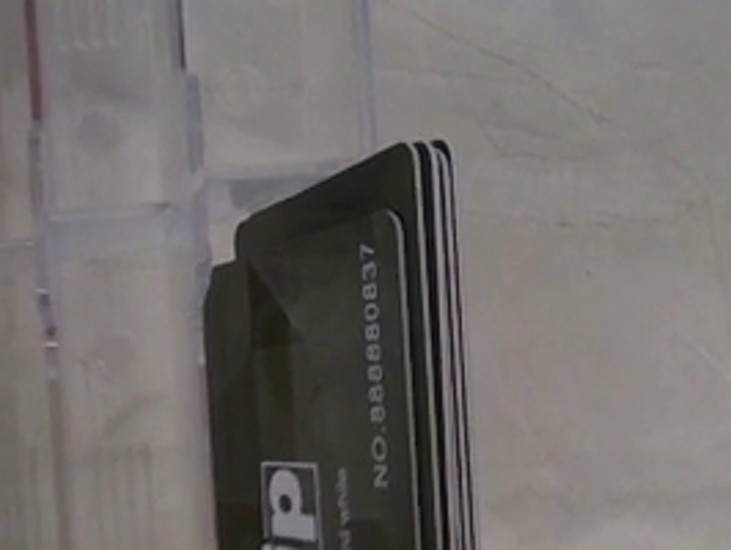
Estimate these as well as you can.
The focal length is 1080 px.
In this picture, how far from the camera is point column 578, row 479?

9 inches

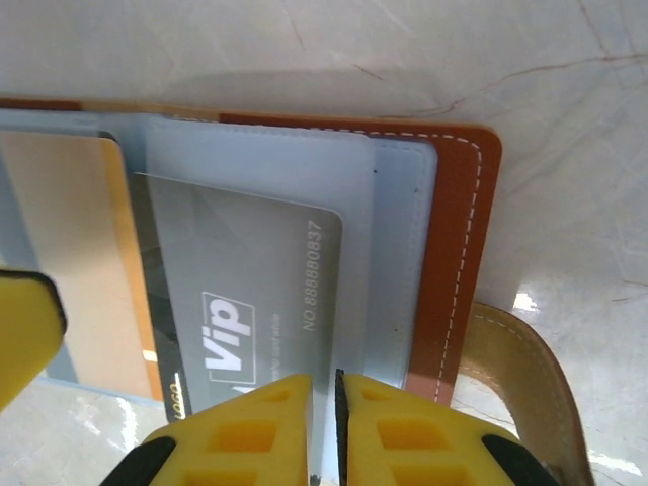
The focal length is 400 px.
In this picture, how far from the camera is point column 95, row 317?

5 inches

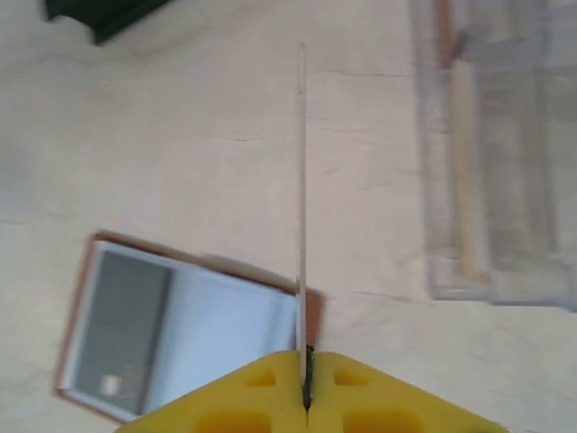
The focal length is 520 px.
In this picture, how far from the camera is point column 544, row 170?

9 inches

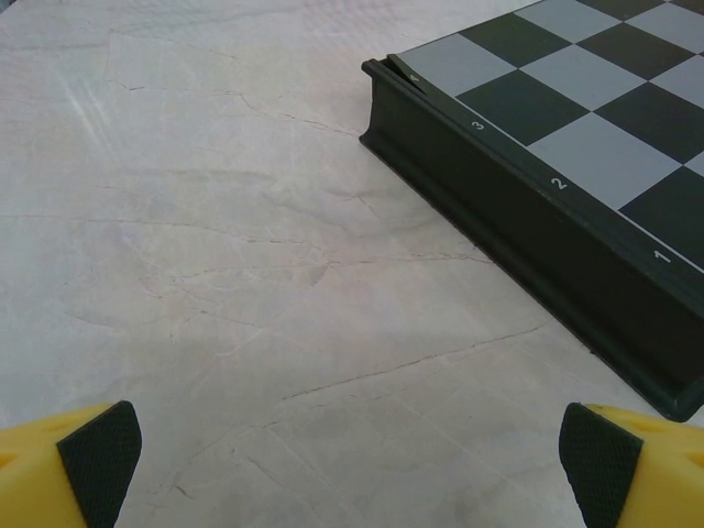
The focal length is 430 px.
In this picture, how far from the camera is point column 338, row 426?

6 inches

